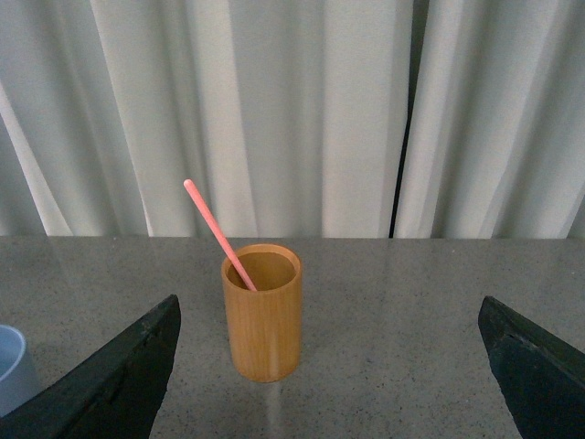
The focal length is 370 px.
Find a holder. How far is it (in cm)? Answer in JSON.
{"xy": [263, 320], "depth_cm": 34.0}
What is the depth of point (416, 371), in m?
0.40
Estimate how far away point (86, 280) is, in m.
0.55
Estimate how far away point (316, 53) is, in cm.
51.6
